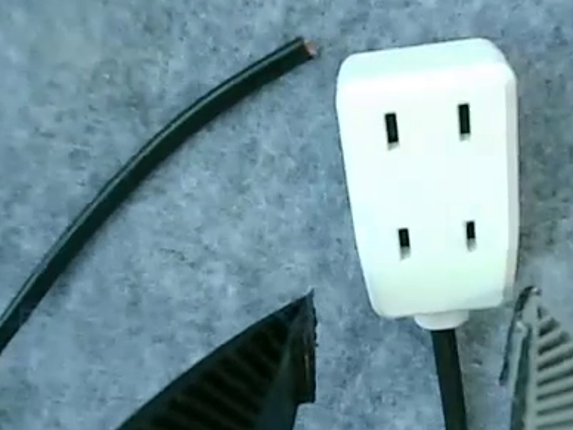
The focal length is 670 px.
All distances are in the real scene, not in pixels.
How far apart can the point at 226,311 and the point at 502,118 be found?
0.250 ft

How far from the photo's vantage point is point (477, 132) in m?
0.106

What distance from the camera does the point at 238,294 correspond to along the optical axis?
5.85 inches

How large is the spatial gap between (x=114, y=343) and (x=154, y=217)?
3.5 centimetres

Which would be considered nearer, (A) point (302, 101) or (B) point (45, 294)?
(A) point (302, 101)

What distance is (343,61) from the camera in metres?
0.124

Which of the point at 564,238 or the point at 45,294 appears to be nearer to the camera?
the point at 564,238

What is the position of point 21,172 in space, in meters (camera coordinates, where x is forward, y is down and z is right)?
(0.146, -0.009, -0.055)

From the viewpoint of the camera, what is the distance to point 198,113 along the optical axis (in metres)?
0.131

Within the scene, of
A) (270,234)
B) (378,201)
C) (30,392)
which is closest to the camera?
(378,201)

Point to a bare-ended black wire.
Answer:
(102, 210)

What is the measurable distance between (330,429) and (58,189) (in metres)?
0.082

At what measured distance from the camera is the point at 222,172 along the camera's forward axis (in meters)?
0.138

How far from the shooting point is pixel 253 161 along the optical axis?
0.135m

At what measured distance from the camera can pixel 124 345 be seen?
0.160m

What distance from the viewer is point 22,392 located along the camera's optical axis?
0.171 meters

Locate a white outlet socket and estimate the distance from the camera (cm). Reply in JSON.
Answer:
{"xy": [429, 175], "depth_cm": 11.0}

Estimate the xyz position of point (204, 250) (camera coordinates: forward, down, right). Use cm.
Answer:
(14.6, 0.8, -1.7)

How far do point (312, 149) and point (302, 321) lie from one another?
0.111 feet
